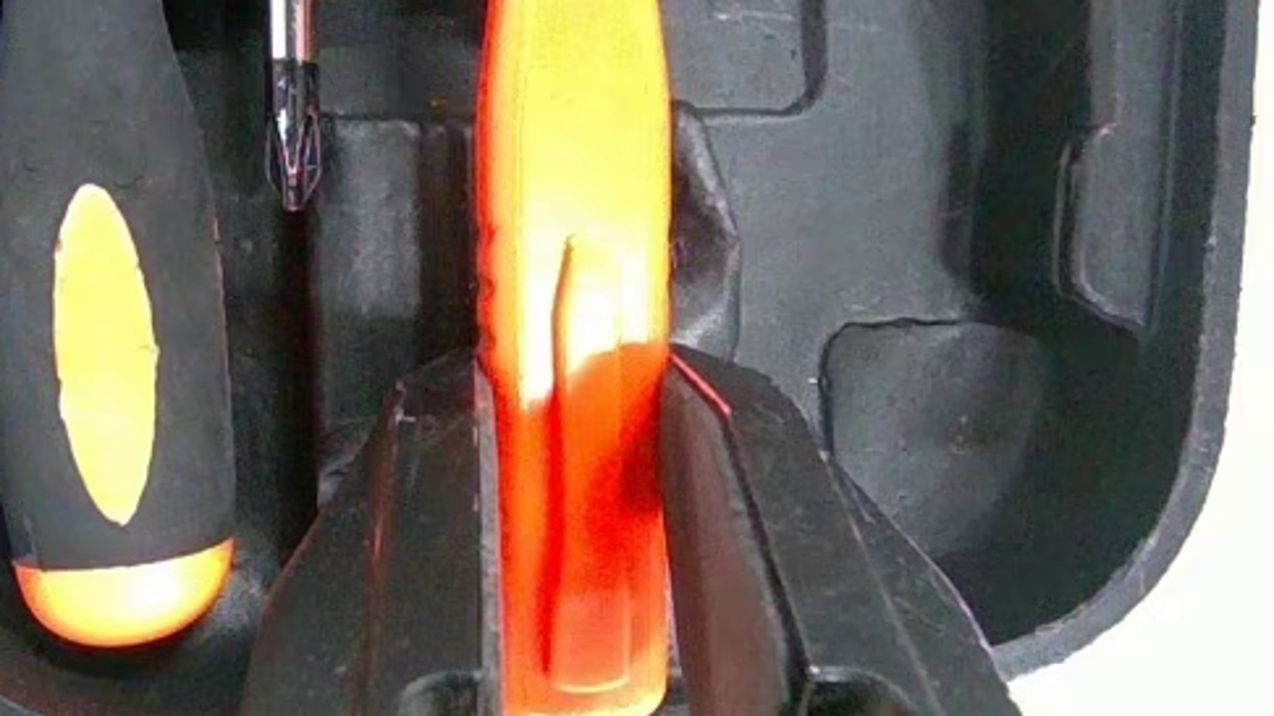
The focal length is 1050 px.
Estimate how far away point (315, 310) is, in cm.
11.3
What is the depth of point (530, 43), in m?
0.09
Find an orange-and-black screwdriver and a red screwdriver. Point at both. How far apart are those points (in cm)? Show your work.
Orange-and-black screwdriver: pixel (103, 297), depth ≈ 9.5 cm
Red screwdriver: pixel (575, 90), depth ≈ 9.0 cm
Gap in the image plane ≈ 4.6 cm
Depth gap = 9.5 - 9.0 = 0.5 cm
Distance = sqrt(gap in the image plane^2 + depth gap^2) = sqrt(4.6^2 + 0.5^2) = 4.6 cm
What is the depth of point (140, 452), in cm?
9.7
